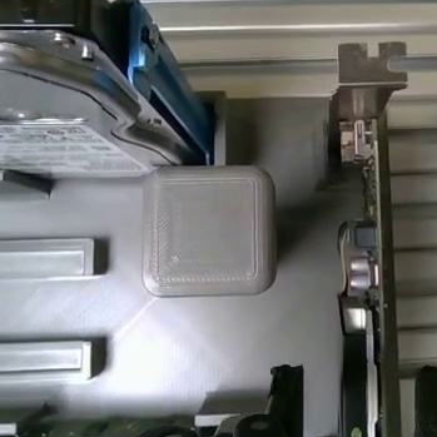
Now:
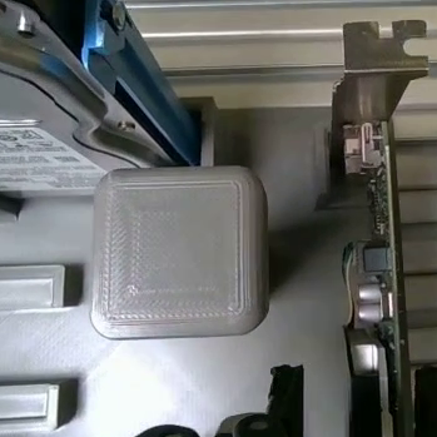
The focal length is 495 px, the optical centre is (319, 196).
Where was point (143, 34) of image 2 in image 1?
[159, 28]
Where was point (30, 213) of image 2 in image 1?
[61, 192]
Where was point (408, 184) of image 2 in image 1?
[399, 169]
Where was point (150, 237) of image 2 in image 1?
[188, 220]
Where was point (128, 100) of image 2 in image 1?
[158, 103]
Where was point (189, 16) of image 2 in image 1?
[201, 11]
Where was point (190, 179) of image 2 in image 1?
[217, 176]
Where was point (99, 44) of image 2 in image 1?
[141, 64]
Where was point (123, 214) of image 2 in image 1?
[166, 202]
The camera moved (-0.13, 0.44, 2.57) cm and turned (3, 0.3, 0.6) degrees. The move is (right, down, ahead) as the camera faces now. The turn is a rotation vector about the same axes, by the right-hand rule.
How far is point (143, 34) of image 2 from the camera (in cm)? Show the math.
Same point in image 1: (159, 28)
Lens distortion: small
Corrected for the turn = (159, 28) rotated by (-3, -0.3, -0.6) degrees = (157, 58)
Parallax in y = 58 - 34 = 24 px
Pixels from centre = 58 - 196 = -138 px
Depth = (focal length * move down - pixels from centre * move ahead) / parallax = (495 * 0.44 - (-138) * 2.57) / 24 = (217.8 - (-354.66)) / 24 = 572.46 / 24 = 23.9 cm
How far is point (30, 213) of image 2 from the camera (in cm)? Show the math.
Same point in image 1: (61, 192)
Lens distortion: small
Corrected for the turn = (61, 192) rotated by (-3, -0.3, -0.6) degrees = (58, 221)
Parallax in x = 58 - 30 = 28 px
Pixels from centre = 58 - 319 = -261 px
Depth = (focal length * move right - pixels from centre * move ahead) / parallax = (495 * (-0.13) - (-261) * 2.57) / 28 = (-64.35 - (-670.77)) / 28 = 606.42 / 28 = 21.7 cm
